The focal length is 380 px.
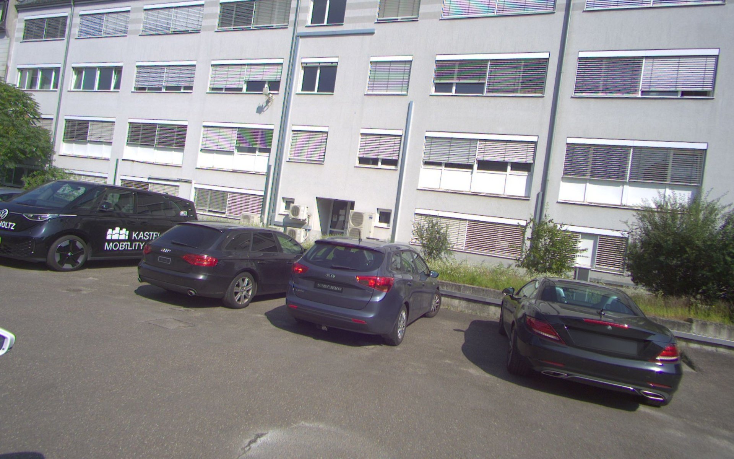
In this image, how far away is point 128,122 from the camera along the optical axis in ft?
68.8

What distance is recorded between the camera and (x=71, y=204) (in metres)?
7.77

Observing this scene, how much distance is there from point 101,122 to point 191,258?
69.6ft

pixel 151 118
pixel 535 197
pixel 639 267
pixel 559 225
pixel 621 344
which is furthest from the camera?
pixel 151 118

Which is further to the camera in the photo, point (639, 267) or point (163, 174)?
point (163, 174)

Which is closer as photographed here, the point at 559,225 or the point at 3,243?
the point at 3,243

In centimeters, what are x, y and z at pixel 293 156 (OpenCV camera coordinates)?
(-351, -371, 1754)

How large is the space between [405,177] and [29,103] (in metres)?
21.5

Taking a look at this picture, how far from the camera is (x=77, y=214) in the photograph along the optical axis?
7.82 meters

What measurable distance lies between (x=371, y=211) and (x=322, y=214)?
9.18 ft

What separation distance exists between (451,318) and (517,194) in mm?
7947

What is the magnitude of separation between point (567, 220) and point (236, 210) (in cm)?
1443

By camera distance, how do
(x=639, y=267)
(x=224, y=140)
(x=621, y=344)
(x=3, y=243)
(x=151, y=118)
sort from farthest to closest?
(x=151, y=118), (x=224, y=140), (x=639, y=267), (x=3, y=243), (x=621, y=344)

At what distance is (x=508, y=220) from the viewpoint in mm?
14286

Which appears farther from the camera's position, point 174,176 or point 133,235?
point 174,176

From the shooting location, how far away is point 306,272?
5.37 meters

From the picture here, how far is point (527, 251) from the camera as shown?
1232 cm

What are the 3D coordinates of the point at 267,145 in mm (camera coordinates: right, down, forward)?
(-4816, -4295, 17927)

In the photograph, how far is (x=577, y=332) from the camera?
4343 millimetres

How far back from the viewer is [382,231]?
15866 millimetres

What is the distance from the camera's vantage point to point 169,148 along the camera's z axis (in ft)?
65.7

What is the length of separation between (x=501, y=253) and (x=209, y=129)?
15.2 metres

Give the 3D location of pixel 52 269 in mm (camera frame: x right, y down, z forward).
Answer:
(-6447, 582, 7687)
